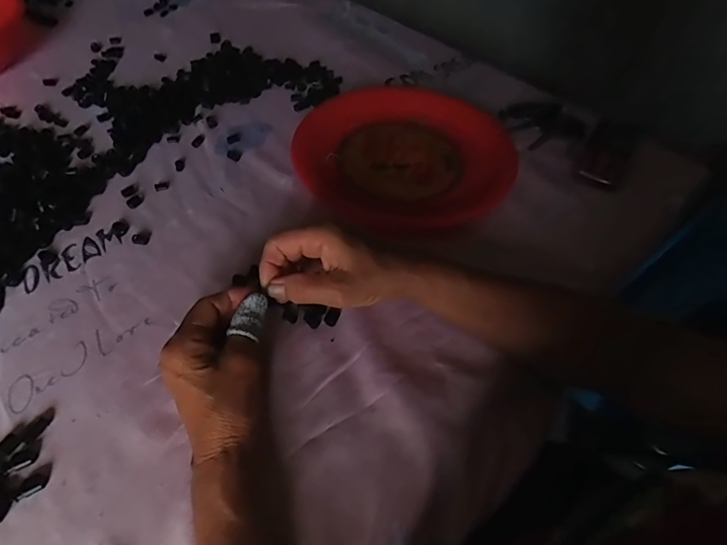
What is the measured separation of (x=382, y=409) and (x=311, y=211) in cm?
22.4

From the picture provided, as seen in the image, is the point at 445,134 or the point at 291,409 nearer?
the point at 291,409

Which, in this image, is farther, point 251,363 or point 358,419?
point 358,419

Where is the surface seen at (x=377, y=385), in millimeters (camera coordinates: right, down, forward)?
(11, 94, 365)

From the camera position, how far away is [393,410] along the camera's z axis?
351 millimetres

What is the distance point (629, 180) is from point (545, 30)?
0.551 meters

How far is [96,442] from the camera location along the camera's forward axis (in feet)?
1.063

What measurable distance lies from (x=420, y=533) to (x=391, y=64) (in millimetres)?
626

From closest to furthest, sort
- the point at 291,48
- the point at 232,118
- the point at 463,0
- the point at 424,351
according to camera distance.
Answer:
the point at 424,351, the point at 232,118, the point at 291,48, the point at 463,0

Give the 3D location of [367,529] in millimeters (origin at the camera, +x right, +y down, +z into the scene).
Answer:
(2, 177, 303)

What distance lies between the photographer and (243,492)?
274mm

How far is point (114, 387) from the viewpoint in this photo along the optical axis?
1.155 ft

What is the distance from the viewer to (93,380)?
0.354 meters

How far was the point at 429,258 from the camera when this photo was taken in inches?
15.16

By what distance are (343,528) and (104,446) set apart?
0.627ft

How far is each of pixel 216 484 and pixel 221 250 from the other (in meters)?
0.245

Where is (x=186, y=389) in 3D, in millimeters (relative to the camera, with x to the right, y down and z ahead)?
(-122, 80, 292)

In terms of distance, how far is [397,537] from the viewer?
1.000ft

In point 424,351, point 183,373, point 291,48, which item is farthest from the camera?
point 291,48

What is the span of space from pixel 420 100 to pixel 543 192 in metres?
0.211

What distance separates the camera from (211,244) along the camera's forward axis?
0.451 meters

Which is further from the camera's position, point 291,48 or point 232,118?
point 291,48

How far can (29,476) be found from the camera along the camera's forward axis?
0.997 feet
